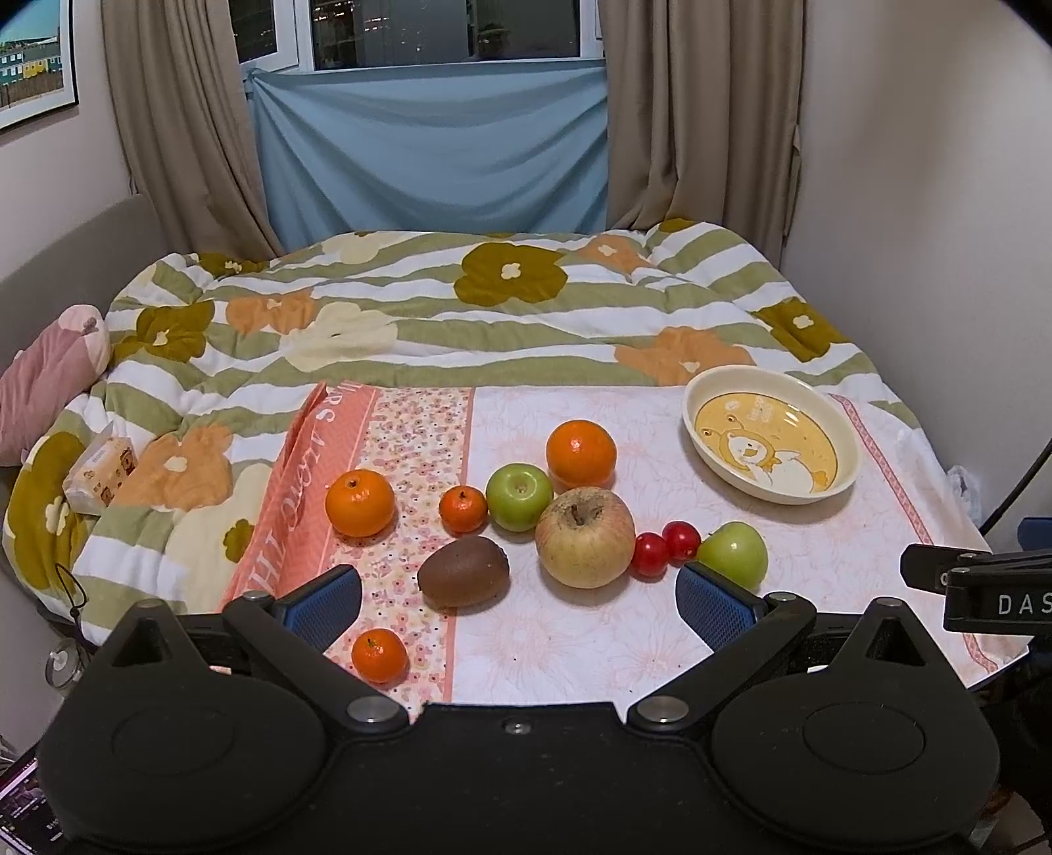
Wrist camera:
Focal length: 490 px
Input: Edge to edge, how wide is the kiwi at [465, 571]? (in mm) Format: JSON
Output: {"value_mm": 47}
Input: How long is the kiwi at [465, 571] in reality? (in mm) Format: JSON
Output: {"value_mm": 66}
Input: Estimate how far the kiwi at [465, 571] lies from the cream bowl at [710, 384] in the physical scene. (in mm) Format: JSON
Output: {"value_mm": 340}
